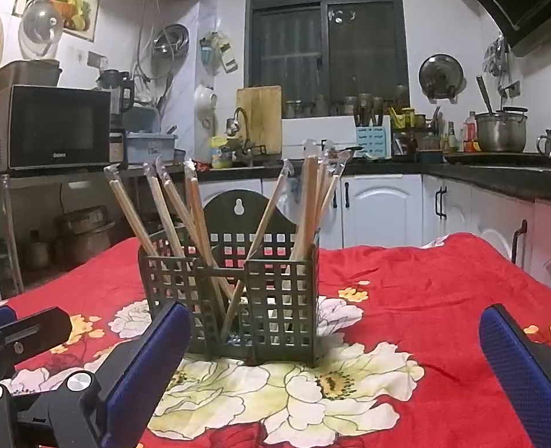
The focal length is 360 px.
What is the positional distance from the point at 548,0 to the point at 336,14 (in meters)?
1.700

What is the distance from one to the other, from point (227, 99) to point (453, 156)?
167.7 cm

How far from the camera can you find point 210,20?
7.397 feet

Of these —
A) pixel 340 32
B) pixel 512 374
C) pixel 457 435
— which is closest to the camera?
pixel 512 374

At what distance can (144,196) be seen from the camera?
203.6 centimetres

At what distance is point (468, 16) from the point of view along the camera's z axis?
1.876m

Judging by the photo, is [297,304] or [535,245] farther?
[535,245]

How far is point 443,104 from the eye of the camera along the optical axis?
203.9cm

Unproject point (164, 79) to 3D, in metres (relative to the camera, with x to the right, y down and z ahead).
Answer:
(-0.753, -0.923, 2.133)

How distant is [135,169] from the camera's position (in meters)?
1.498

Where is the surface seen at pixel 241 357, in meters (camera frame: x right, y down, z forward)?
(-0.038, 0.134, 0.343)

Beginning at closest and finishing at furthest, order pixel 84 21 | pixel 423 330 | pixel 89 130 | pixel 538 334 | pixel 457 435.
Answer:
1. pixel 457 435
2. pixel 538 334
3. pixel 423 330
4. pixel 89 130
5. pixel 84 21

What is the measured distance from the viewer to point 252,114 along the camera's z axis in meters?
2.348

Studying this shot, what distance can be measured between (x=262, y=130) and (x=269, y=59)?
60.7 centimetres

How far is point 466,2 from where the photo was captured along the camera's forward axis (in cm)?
185.8

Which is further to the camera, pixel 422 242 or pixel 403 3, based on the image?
pixel 403 3

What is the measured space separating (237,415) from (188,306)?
4.97 inches

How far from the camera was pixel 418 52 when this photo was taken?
2032mm

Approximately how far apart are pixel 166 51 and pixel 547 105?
7.130 feet

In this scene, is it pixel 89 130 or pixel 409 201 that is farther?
pixel 409 201

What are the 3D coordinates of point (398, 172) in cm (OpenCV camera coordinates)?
(60.2, -25.4, 168.0)

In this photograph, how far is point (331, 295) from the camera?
1.565ft

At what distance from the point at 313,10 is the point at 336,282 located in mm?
2454
